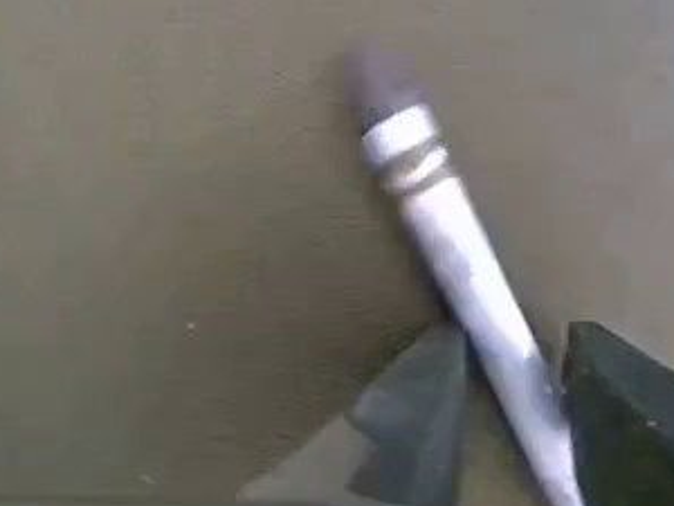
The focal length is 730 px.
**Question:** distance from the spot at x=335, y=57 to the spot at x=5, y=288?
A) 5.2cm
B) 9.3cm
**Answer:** A) 5.2cm

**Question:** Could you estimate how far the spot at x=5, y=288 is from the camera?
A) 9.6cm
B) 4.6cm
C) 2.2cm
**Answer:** A) 9.6cm

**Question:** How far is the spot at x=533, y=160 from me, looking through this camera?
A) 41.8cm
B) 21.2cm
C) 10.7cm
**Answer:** C) 10.7cm

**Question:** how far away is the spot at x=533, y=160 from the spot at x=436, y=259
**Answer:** 2.3cm

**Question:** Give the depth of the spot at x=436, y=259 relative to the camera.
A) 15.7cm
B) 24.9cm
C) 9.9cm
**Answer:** C) 9.9cm

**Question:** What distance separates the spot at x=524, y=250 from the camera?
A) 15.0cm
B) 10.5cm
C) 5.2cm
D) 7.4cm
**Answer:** B) 10.5cm

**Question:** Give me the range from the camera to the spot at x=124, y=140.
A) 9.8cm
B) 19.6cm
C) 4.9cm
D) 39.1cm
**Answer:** A) 9.8cm

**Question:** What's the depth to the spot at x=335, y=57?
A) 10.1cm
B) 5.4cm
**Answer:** A) 10.1cm

